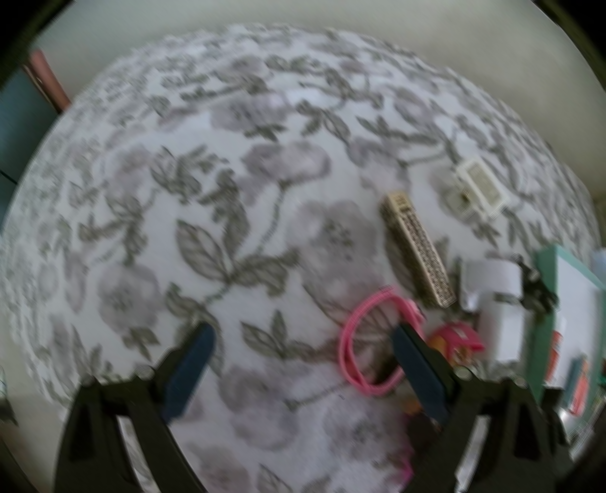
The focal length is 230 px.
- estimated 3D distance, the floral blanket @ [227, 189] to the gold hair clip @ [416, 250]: 136 millimeters
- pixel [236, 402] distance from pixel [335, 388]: 64 millimeters
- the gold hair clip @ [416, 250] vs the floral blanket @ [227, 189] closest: the gold hair clip
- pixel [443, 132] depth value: 178 millimeters
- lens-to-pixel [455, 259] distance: 148 millimeters
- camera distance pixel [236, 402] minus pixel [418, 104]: -63 millimeters
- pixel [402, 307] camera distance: 134 millimeters
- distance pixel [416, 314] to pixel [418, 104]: 218 millimeters
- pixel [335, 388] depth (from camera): 128 millimeters
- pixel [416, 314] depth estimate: 125 millimeters
